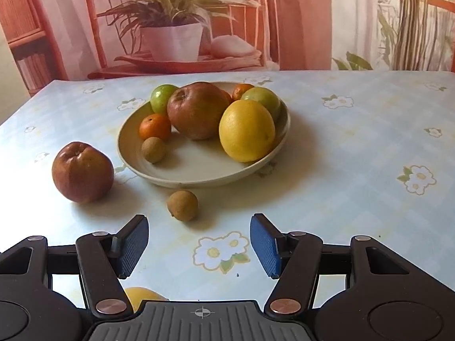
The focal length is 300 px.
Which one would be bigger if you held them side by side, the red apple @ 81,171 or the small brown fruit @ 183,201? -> the red apple
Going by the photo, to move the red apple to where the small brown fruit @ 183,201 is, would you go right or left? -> right
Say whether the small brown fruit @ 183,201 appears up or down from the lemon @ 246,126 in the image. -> down
